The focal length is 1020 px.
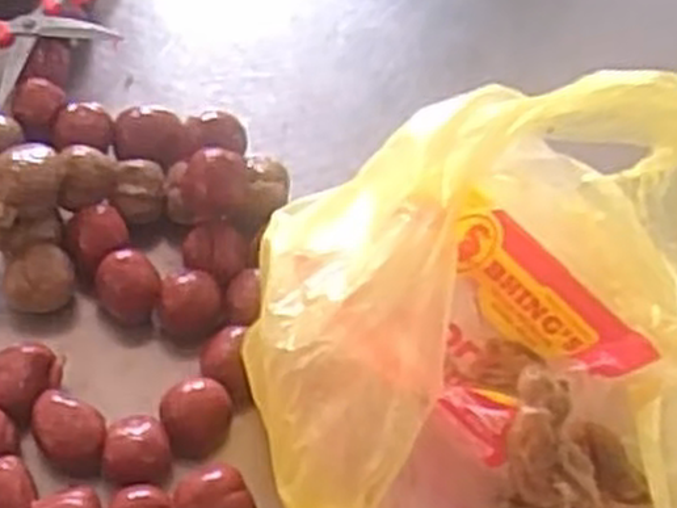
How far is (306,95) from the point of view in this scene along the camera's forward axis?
0.626m

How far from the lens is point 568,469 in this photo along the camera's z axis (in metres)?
0.411

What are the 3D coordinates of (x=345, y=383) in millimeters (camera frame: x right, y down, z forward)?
(2, 50, 396)

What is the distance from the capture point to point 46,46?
0.578m

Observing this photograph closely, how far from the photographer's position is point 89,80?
1.975 feet

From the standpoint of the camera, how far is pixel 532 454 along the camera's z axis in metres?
0.407

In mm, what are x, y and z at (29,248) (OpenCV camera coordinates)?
(-158, -3, 507)

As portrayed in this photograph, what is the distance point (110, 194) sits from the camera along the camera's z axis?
53.4cm

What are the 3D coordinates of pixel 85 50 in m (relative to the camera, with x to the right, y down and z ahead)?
(-0.148, -0.119, 0.591)

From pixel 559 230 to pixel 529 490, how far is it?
0.409 feet

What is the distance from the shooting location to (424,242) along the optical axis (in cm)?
42.0

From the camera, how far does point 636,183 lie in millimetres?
502

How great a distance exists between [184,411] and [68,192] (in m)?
0.130

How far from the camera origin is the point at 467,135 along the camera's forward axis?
44.2cm

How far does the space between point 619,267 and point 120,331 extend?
24.8 cm
